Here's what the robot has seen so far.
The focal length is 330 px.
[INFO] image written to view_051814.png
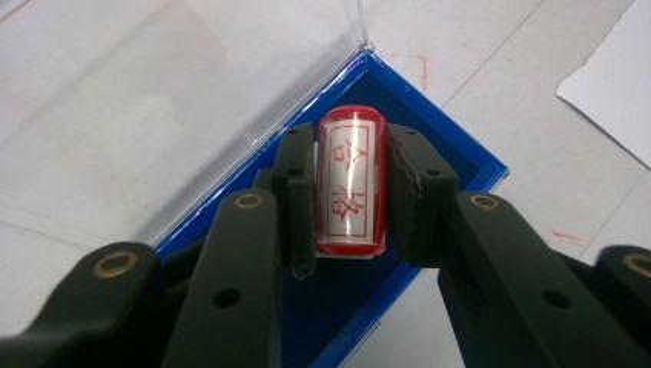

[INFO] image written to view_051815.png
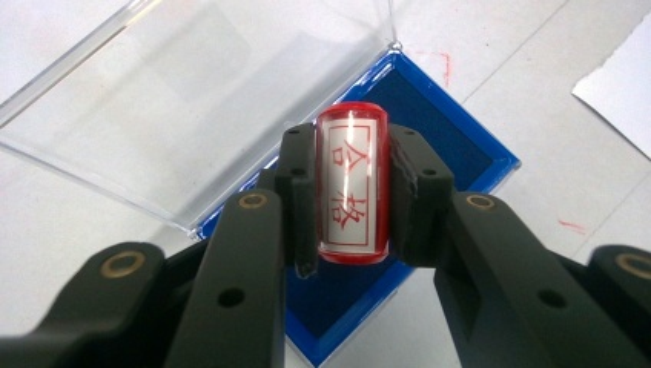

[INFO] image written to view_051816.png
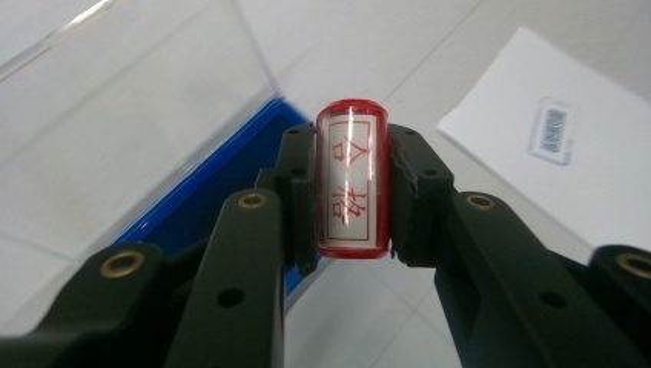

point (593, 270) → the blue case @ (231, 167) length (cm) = 16.1
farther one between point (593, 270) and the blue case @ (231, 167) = blue case @ (231, 167)
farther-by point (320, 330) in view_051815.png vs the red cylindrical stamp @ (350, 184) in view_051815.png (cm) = 4.8
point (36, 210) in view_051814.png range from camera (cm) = 14.8
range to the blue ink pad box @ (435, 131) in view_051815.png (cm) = 16.0
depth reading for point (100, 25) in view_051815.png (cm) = 18.6
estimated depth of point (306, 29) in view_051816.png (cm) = 22.9
